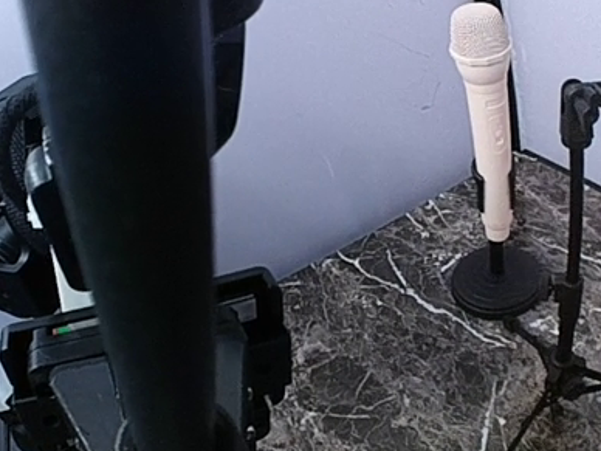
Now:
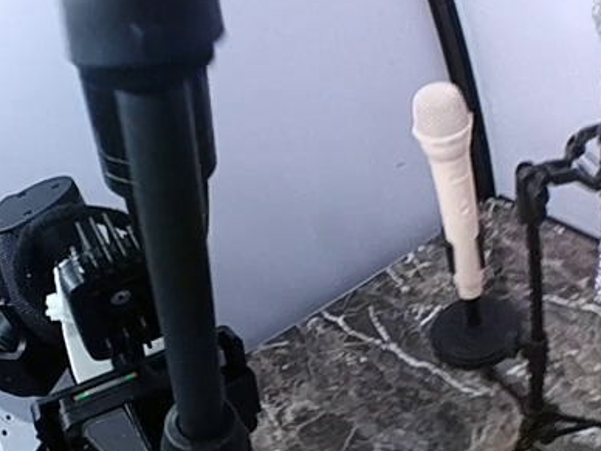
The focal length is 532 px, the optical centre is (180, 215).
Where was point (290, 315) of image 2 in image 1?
[306, 253]
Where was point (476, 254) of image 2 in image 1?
[507, 192]
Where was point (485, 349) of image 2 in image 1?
[508, 299]
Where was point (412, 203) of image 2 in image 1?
[435, 149]
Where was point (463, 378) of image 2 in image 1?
[484, 328]
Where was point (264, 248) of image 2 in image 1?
[280, 182]
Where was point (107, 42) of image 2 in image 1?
moved
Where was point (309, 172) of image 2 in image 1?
[331, 106]
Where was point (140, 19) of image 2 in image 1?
moved
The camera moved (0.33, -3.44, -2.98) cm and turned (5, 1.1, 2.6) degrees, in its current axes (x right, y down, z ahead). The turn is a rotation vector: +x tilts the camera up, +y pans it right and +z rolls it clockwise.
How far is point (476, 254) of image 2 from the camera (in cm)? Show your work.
Same point in image 1: (507, 192)
Lens distortion: too large to triangulate
Estimated depth ≈ 44.4 cm
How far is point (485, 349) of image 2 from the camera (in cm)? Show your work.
Same point in image 1: (508, 299)
Lens distortion: too large to triangulate
Estimated depth ≈ 52.1 cm
